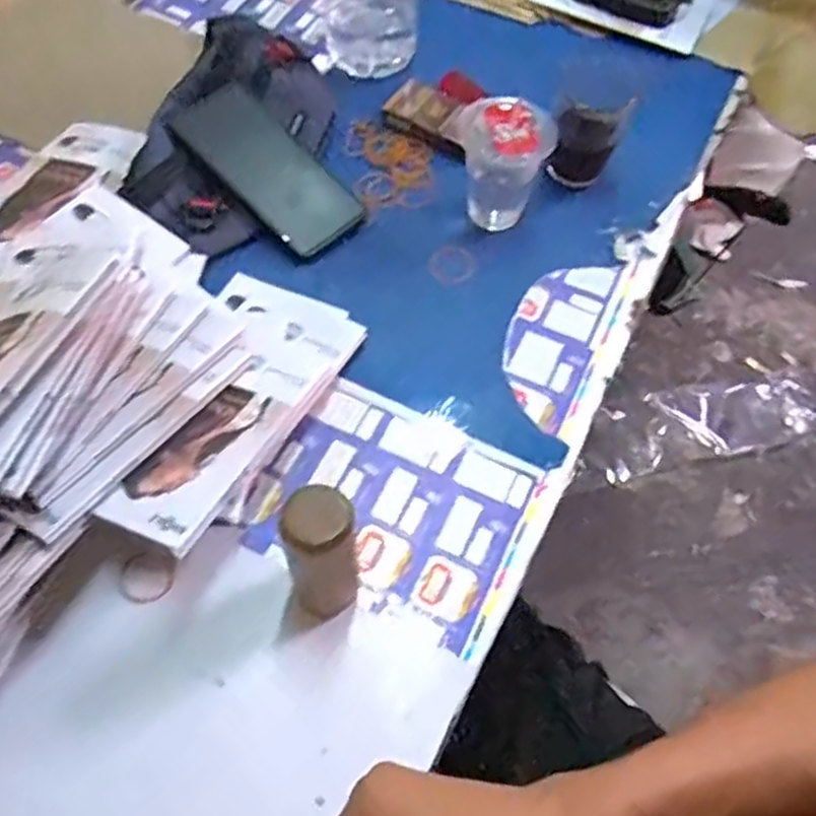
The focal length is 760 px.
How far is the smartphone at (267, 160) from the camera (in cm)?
63.7
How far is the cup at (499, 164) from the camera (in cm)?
61.1
